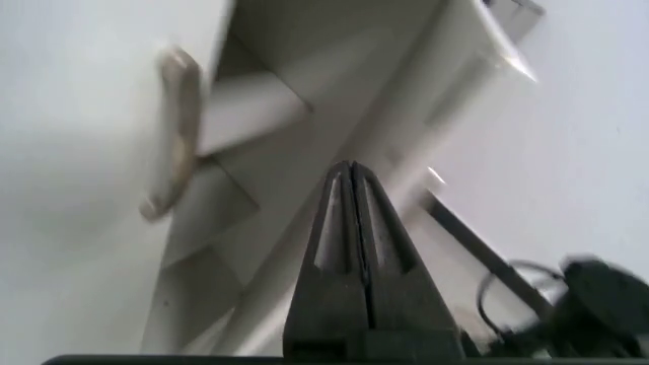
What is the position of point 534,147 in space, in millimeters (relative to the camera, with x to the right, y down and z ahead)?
(649, -116, 999)

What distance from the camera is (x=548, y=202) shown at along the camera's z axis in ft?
3.35

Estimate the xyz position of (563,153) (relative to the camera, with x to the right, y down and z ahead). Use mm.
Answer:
(716, -95, 969)

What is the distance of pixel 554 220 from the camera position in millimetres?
1011

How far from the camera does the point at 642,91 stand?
32.08 inches

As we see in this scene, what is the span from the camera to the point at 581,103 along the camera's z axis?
2.906ft

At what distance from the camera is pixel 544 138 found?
980 mm

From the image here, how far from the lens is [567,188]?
3.230 ft

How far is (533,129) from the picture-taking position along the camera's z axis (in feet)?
3.19

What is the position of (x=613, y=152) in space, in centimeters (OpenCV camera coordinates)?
(79.6, -9.0, 89.0)

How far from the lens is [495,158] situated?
103.6cm

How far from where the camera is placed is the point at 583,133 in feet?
3.01
